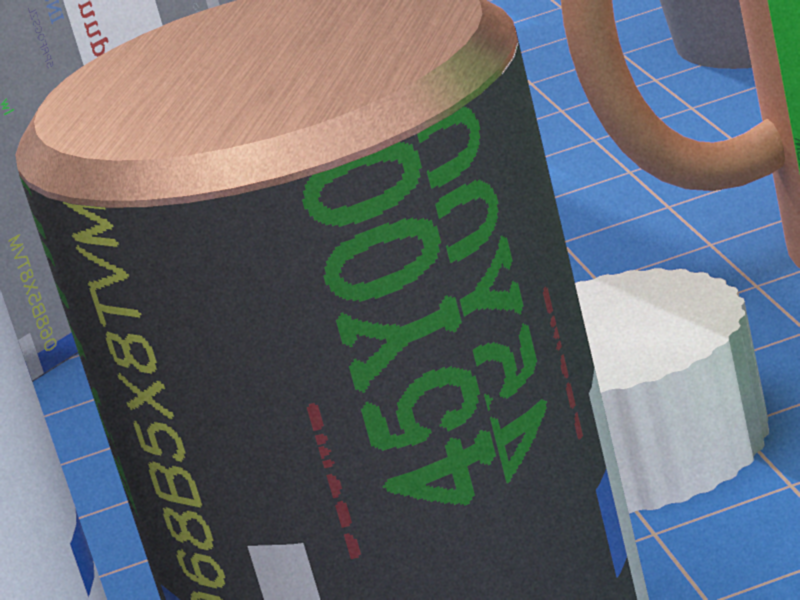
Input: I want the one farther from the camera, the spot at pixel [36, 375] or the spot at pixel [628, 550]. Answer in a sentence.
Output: Between the spot at pixel [36, 375] and the spot at pixel [628, 550], the more distant from the lens is the spot at pixel [36, 375].
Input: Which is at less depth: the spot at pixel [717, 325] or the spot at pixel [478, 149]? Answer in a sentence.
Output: Out of the spot at pixel [717, 325] and the spot at pixel [478, 149], closest to the camera is the spot at pixel [478, 149].
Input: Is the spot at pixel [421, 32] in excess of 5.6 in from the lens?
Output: Yes.
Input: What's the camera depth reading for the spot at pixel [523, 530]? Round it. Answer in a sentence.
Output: The spot at pixel [523, 530] lies at roughly 13 in from the camera.
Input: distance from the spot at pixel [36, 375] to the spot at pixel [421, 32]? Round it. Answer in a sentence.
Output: The segment joining the spot at pixel [36, 375] and the spot at pixel [421, 32] has a length of 9 in.
